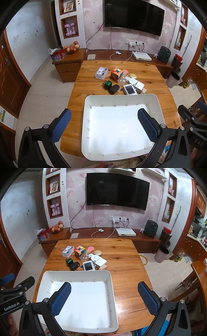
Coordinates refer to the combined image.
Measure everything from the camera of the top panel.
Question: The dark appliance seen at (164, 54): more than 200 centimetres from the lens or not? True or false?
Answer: false

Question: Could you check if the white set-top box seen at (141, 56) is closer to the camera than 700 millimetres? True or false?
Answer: false

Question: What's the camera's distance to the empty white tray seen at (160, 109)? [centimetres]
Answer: approx. 26.6 centimetres

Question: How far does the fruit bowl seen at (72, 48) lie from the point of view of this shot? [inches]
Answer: approx. 40.5 inches

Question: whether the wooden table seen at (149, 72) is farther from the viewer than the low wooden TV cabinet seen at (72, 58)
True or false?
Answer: false

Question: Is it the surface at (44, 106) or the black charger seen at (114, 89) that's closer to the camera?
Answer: the black charger seen at (114, 89)

